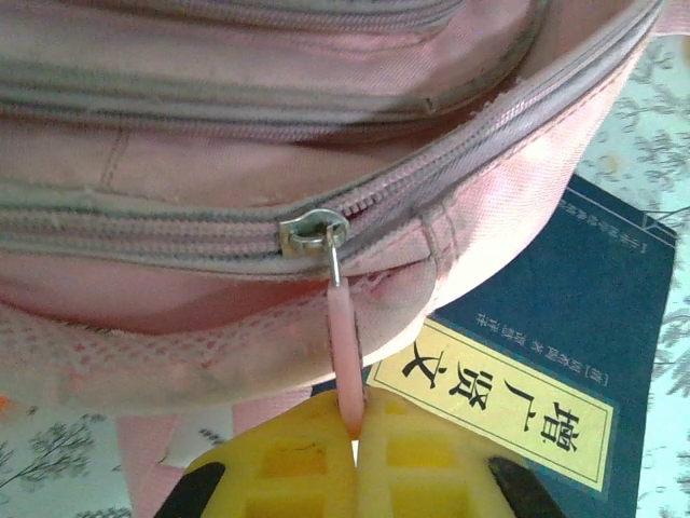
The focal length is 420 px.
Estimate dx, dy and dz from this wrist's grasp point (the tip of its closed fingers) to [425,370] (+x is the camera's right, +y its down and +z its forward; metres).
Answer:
(0.025, 0.004, 0.053)

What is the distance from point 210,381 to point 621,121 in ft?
0.70

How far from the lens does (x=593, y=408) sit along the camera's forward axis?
0.16m

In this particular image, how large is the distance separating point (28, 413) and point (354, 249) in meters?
0.12

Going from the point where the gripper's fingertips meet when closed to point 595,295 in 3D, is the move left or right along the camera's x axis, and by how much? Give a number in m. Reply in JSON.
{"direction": "right", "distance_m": 0.100}

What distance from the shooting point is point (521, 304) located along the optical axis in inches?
6.40

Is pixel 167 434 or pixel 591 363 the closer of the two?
pixel 167 434

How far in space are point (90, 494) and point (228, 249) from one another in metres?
0.10

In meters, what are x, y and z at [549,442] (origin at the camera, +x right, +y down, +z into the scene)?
(0.072, 0.066, 0.150)

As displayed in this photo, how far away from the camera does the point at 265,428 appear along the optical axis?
7.4 cm

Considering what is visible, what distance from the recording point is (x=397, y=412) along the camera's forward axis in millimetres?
79

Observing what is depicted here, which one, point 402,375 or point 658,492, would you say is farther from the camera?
point 658,492

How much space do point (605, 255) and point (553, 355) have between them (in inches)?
2.07

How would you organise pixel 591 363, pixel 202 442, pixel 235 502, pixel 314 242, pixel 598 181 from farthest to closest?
pixel 598 181 → pixel 591 363 → pixel 202 442 → pixel 314 242 → pixel 235 502

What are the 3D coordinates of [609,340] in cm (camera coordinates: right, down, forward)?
(10.6, 3.3, 16.9)

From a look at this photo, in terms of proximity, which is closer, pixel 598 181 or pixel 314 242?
pixel 314 242

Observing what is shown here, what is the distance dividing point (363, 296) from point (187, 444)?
77mm

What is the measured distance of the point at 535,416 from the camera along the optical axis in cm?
15.2

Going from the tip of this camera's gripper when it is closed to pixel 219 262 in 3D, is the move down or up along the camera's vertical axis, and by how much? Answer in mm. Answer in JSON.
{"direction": "up", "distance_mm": 34}

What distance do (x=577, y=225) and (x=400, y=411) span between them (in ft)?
0.46

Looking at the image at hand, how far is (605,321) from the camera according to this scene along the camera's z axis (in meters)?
0.17

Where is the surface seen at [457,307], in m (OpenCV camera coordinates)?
(0.040, 0.017, 0.155)

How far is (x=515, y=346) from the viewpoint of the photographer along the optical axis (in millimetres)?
157

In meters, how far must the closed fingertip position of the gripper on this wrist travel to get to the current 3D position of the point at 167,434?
0.07

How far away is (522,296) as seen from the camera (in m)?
0.16

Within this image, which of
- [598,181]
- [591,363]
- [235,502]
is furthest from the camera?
[598,181]

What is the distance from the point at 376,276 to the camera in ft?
0.32
